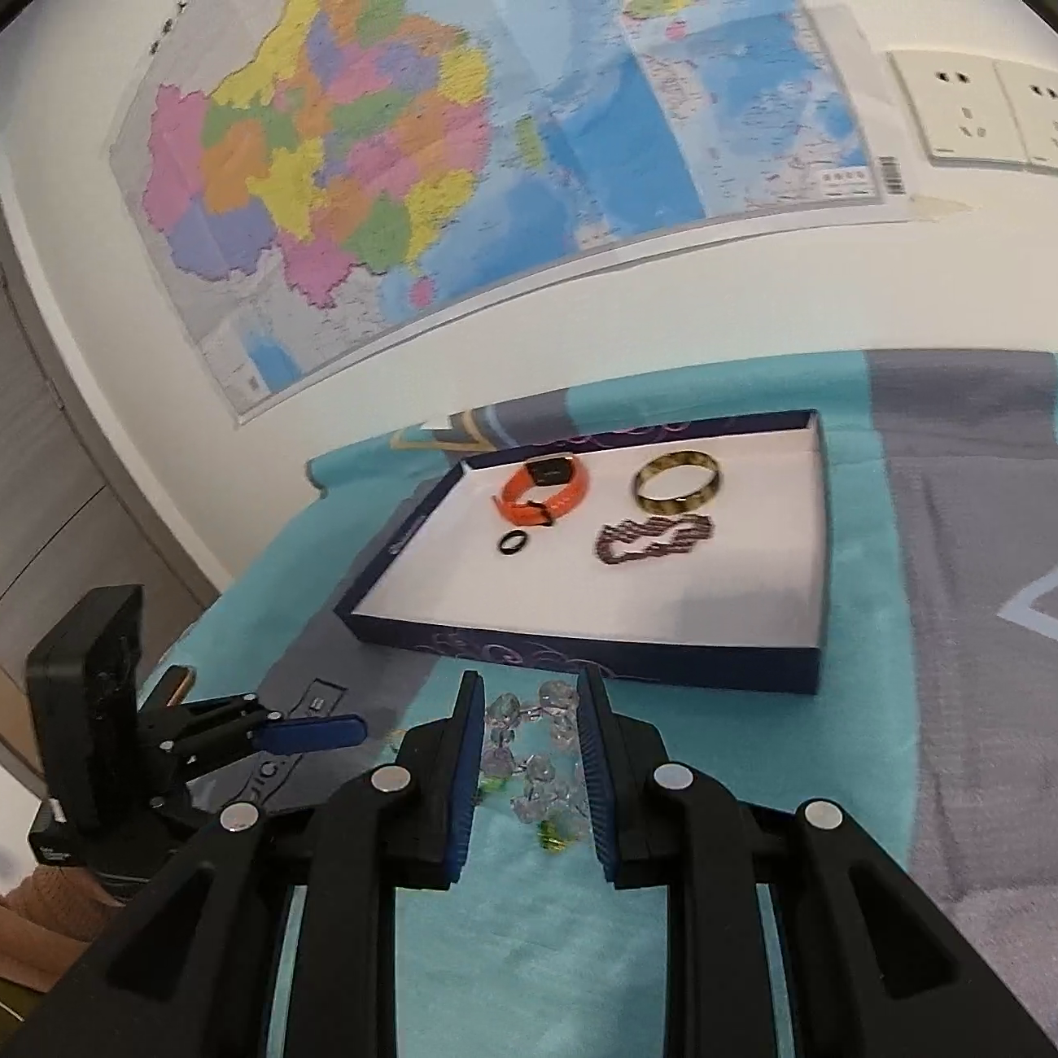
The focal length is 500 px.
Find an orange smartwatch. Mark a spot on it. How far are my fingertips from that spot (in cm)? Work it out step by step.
Where the fingertips would meet: at (531, 698), depth ≈ 12.9 cm
Orange smartwatch: at (548, 472), depth ≈ 37.8 cm
Ahead = object depth − fingertip depth = 37.8 − 12.9 = 24.9 cm
Right of the fingertips ≈ 1.5 cm
Down from the fingertips ≈ -10.4 cm
Distance = √(ahead² + right² + down²) = √(24.9² + 1.5² + (-10.4)²) = 27.0 cm
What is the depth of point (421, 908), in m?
0.171
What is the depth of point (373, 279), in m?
0.436
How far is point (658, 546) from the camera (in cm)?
27.9
